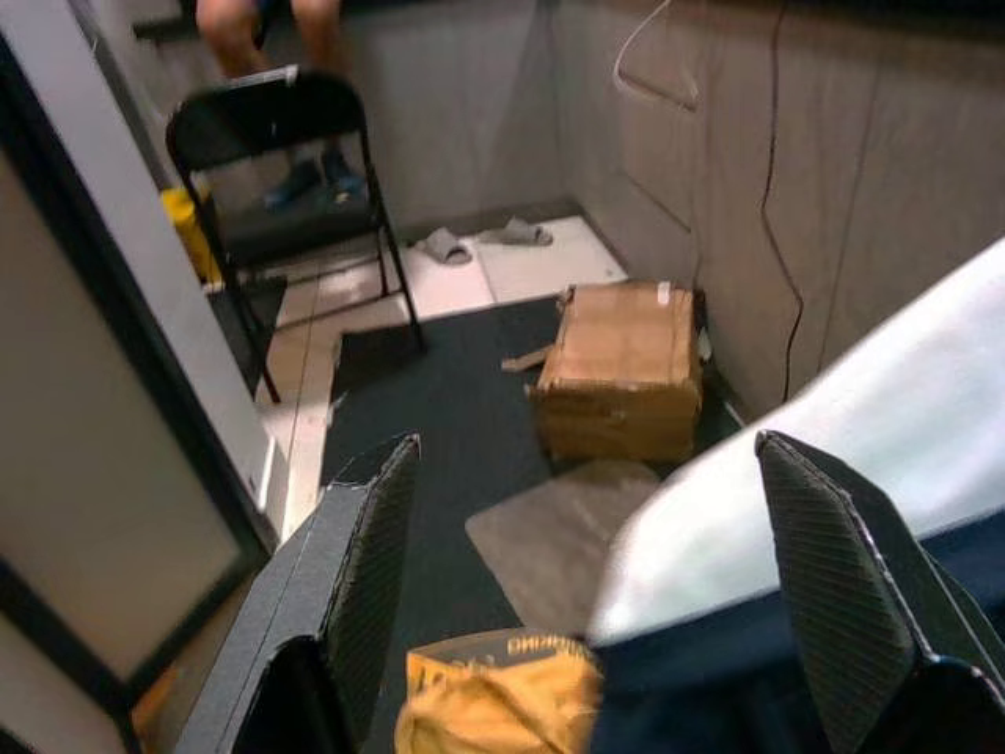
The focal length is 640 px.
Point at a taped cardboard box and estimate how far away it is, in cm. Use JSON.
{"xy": [616, 393], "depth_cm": 107.1}
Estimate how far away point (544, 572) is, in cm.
99.7
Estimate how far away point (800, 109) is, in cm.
82.8
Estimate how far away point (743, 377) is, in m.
1.145
